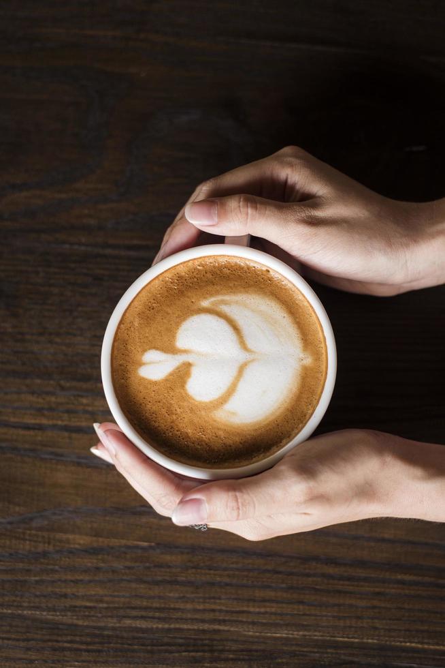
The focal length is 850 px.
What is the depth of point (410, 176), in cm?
46.2
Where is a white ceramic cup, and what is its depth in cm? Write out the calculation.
Location: (168, 266)
Opposite edges: (172, 470), (262, 253)
Size in the image = √((262 - 172)² + (470 - 253)²) = 235 px
True size ≈ 10.7 cm
Depth = focal length × true size / size in the image = 850 × 10.7 / 235 = 38.7 cm
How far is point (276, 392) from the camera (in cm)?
39.6
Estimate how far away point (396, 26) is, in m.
0.47
